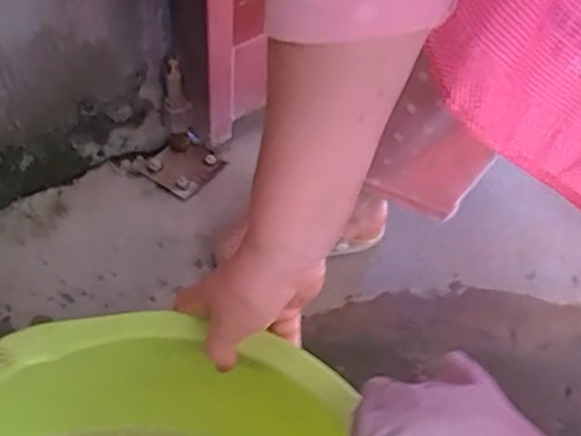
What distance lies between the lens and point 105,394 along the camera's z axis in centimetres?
53.7

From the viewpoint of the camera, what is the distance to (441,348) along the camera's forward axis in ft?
2.656

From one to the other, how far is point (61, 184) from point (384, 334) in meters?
0.468

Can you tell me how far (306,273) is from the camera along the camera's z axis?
1.326ft

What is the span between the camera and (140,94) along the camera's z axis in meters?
0.866

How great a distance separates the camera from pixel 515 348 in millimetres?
803

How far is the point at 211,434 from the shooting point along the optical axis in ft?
1.837

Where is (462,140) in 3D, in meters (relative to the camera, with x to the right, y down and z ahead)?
(0.164, -0.073, 0.682)

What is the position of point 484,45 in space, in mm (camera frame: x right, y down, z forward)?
(124, -111, 466)

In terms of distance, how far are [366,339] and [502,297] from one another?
0.600 feet

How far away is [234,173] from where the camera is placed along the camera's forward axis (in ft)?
3.065

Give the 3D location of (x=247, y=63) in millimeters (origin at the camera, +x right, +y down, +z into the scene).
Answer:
(-60, -198, 876)

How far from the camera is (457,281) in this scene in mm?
860

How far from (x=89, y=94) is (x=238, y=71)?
0.194 m

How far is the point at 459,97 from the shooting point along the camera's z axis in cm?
49.7

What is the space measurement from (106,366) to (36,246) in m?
0.346

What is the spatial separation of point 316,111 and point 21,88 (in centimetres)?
51.0

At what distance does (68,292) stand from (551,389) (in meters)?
0.586

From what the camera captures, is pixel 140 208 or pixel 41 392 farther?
pixel 140 208
